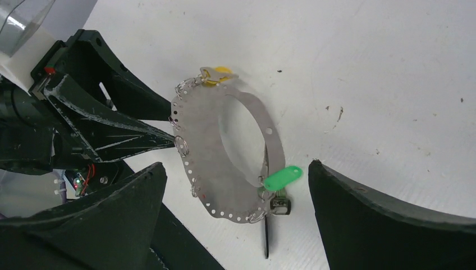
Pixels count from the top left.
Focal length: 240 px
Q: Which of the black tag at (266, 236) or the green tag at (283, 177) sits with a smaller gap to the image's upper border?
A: the green tag
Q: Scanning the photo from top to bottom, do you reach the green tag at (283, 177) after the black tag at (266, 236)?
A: no
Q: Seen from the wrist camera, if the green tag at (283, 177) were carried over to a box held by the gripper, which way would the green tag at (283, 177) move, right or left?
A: left
